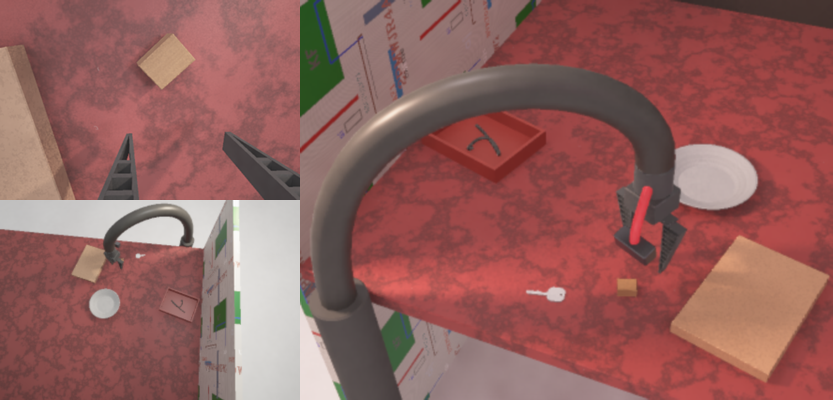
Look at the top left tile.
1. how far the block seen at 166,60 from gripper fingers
Around 5.5 centimeters
